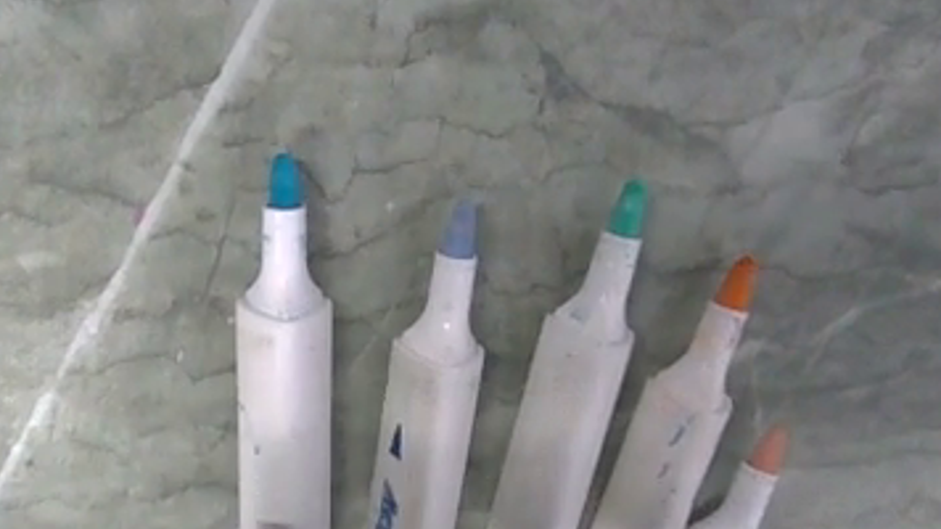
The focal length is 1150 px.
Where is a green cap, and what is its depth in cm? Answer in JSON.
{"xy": [630, 212], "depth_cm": 14.9}
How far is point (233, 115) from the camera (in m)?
0.15
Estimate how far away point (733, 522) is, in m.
0.17
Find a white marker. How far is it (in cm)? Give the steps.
Position in the image: (683, 411)
Opposite edges: (615, 467), (693, 498)
Size in the image = sqrt((693 - 615)**2 + (498 - 467)**2) = 84 px
Real size ~ 1.2 cm
Depth = focal length * real size / size in the image = 1150 * 1.2 / 84 = 16.4 cm
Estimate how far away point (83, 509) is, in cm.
16.8
